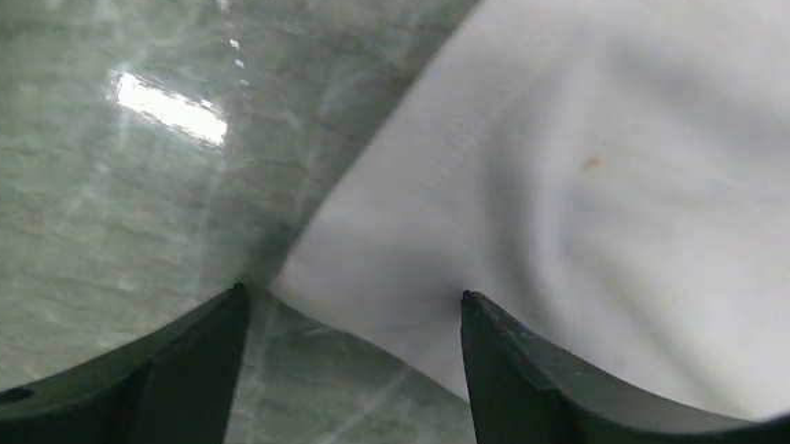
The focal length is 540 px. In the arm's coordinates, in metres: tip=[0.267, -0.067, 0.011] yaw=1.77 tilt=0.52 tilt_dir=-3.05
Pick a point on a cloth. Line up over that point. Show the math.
Cloth: at (596, 164)
Spot straight below the gripper: (351, 296)
Gap right in the picture ≈ 0.063 m
Gap up in the picture ≈ 0.038 m
Picture right, in the arm's axes = (cos(yaw), sin(yaw)) = (cos(1.77), sin(1.77)) = (-0.198, 0.980)
Picture up, in the arm's axes = (-sin(yaw), cos(yaw)) = (-0.980, -0.198)
Move = gap right × picture right + gap up × picture up = 0.063 × (-0.198, 0.980) + 0.038 × (-0.980, -0.198) = (-0.050, 0.054) m
Goal = tip + move = (0.267, -0.067) + (-0.050, 0.054) = (0.217, -0.013) m
Distance to move = √((-0.050)² + 0.054²) = 0.074 m
Lined up to begin with (within 0.02 m)? 0.074 ≥ 0.02, so no
